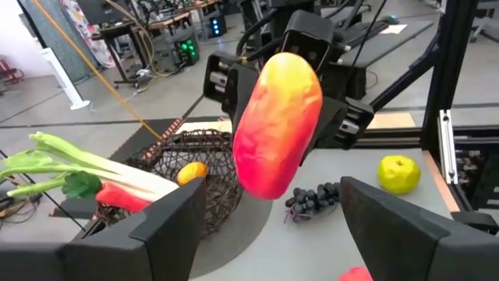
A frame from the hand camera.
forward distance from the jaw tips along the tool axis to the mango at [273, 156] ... 8.0 cm
